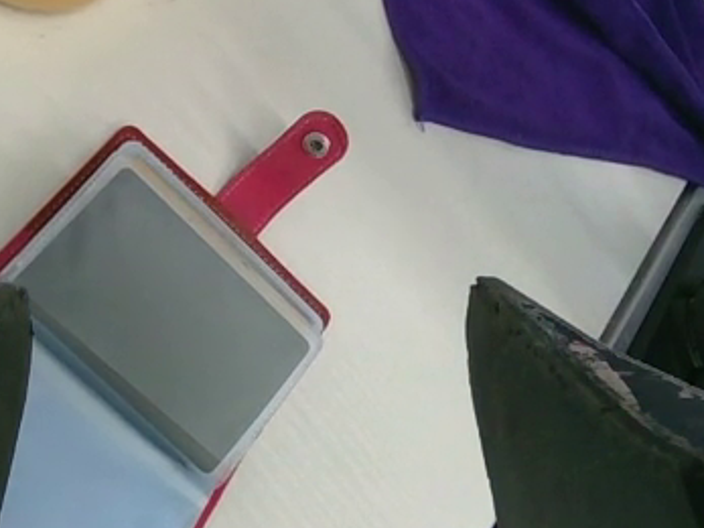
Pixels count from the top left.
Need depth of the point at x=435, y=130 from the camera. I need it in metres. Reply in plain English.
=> In camera coordinates, the point at x=435, y=130 has a depth of 0.40 m.
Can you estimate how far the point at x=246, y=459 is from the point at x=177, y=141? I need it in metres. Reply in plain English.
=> The estimated distance from the point at x=246, y=459 to the point at x=177, y=141 is 0.12 m.
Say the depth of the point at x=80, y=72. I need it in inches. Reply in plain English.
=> From the viewpoint of this photo, the point at x=80, y=72 is 12 in away.
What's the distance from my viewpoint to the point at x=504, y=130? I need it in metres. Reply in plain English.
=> The distance from the camera to the point at x=504, y=130 is 0.42 m.
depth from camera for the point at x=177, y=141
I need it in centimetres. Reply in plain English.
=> The estimated depth of the point at x=177, y=141 from the camera is 32 cm.
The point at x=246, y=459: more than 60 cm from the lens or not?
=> no
